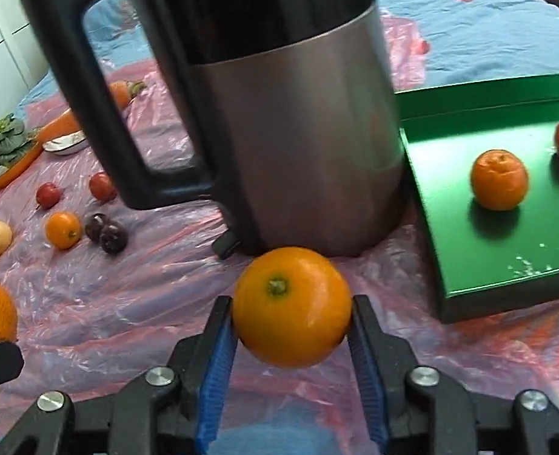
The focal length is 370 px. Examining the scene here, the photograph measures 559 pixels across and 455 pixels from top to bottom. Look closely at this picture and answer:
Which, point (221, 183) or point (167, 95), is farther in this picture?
point (167, 95)

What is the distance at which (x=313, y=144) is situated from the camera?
0.199 m

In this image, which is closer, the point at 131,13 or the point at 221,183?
the point at 221,183

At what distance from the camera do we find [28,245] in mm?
366

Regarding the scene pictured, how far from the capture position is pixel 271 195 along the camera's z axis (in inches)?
9.04

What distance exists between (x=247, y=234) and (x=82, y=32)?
0.566 feet

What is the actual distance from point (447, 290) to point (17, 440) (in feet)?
0.633

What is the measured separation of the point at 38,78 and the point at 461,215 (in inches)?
67.92

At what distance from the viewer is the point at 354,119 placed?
0.641 ft

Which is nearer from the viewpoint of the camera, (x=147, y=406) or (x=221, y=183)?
(x=147, y=406)

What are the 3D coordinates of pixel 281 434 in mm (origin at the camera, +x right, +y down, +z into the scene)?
(0, 114, 183)

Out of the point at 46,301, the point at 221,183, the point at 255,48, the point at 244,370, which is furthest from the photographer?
the point at 46,301

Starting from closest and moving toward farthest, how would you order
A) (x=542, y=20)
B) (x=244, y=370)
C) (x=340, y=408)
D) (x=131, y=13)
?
1. (x=340, y=408)
2. (x=244, y=370)
3. (x=542, y=20)
4. (x=131, y=13)

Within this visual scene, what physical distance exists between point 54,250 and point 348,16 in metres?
0.363

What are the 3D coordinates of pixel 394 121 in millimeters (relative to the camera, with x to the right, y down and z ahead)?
(75, -68, 227)

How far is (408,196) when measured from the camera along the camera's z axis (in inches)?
10.52

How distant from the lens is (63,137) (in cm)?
53.8

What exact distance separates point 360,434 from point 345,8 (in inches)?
8.33

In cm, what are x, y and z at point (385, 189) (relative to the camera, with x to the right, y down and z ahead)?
(7.1, -2.5, 24.2)

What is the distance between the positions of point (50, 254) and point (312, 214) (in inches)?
11.56

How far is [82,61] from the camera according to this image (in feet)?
0.471

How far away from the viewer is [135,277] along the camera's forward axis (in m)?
0.291

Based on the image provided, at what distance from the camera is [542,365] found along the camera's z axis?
0.152 metres
